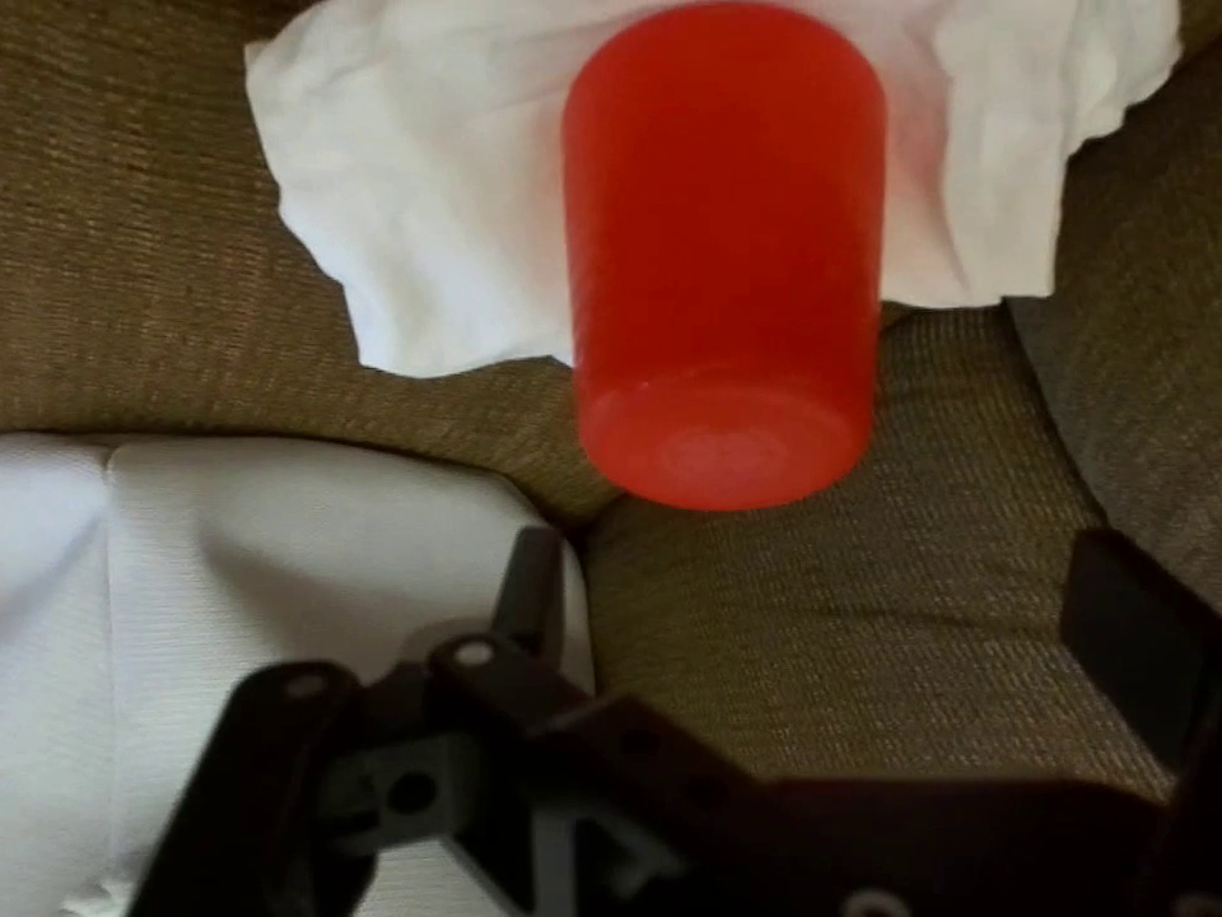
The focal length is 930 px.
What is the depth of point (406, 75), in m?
0.204
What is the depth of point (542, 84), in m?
0.206
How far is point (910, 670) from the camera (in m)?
0.352
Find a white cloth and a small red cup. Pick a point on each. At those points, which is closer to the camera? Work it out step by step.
White cloth: pixel (82, 577), depth ≈ 32.4 cm
Small red cup: pixel (726, 112), depth ≈ 17.5 cm
Depths: 17.5 < 32.4
Answer: small red cup
